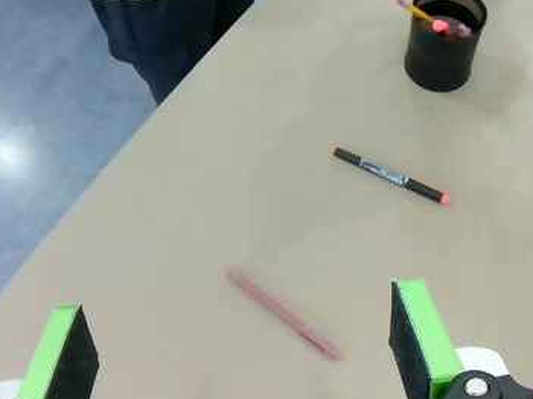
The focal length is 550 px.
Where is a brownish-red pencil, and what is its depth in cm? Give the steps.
Position in the image: (284, 312)
Edge pixels: (229, 271), (339, 358)
Apparent size = √((339 − 229)² + (358 − 271)²) = 140 px
Actual size ≈ 14.2 cm
Depth = focal length × actual size / apparent size = 550 × 14.2 / 140 = 55.8 cm
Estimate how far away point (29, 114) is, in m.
1.90
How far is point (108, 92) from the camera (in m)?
1.88
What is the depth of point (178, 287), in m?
0.56
